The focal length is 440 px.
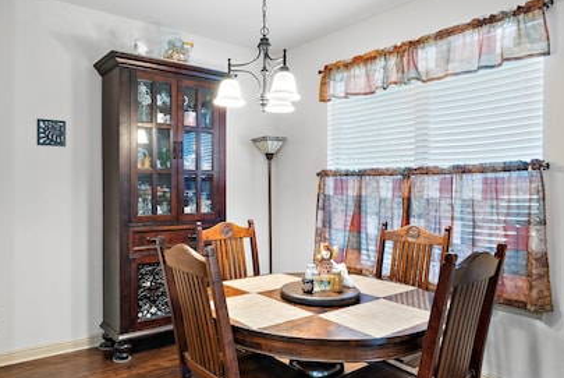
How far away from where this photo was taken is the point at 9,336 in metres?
2.97

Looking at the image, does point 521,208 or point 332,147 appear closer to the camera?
point 521,208

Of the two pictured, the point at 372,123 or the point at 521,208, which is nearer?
the point at 521,208

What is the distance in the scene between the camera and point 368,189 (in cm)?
346

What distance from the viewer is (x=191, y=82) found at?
138 inches

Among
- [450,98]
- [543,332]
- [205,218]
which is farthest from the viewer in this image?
[205,218]

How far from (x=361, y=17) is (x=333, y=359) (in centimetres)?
286

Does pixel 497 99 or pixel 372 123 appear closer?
pixel 497 99

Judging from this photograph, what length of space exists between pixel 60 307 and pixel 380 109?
9.46 ft

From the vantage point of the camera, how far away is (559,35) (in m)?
2.52

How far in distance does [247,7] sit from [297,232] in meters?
2.02

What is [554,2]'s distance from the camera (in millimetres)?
2546

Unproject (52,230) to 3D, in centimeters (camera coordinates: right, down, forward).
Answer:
(-172, 31, 318)

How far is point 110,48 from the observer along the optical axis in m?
3.47

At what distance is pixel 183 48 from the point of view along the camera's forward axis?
354 centimetres

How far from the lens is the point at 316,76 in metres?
4.03

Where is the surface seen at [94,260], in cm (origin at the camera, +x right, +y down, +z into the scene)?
(-149, 56, 337)

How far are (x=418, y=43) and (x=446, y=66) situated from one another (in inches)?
11.2

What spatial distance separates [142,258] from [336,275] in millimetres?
1696

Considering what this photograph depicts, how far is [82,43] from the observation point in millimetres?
3327

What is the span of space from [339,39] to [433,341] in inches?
118

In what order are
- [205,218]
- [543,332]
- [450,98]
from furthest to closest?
[205,218], [450,98], [543,332]

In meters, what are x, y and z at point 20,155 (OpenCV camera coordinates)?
(-1.87, -0.24, 3.03)
